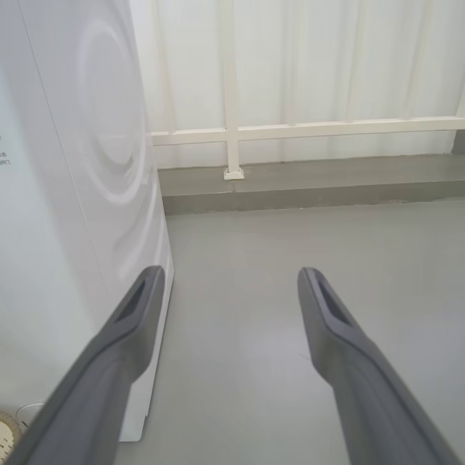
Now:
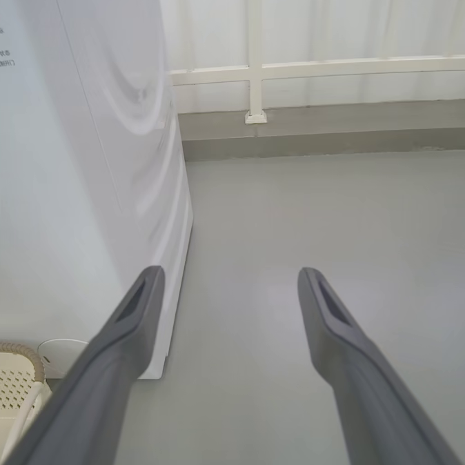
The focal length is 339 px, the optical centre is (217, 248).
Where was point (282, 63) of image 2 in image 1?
[257, 126]
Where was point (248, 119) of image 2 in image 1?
[226, 175]
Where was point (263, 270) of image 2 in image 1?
[242, 322]
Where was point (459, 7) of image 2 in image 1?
[412, 77]
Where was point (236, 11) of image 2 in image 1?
[213, 81]
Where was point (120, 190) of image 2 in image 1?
[102, 259]
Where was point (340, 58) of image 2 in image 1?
[309, 121]
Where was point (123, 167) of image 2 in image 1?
[105, 237]
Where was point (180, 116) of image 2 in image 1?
[161, 173]
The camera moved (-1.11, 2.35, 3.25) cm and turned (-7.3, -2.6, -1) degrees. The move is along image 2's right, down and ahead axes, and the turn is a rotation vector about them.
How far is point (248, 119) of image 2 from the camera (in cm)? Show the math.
Same point in image 1: (226, 175)
Lens distortion: small
Corrected for the turn = (226, 175) rotated by (7.3, 2.6, 1) degrees = (244, 128)
Shift in y = 128 − 119 = 9 px, too small to triangulate
Depth by eye ≈ 113.8 cm
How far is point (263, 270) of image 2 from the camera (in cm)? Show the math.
Same point in image 1: (242, 322)
Lens distortion: small
Corrected for the turn = (242, 322) rotated by (7.3, 2.6, 1) degrees = (256, 279)
Shift in y = 279 − 270 = 9 px, too small to triangulate
Depth by eye ≈ 71.3 cm
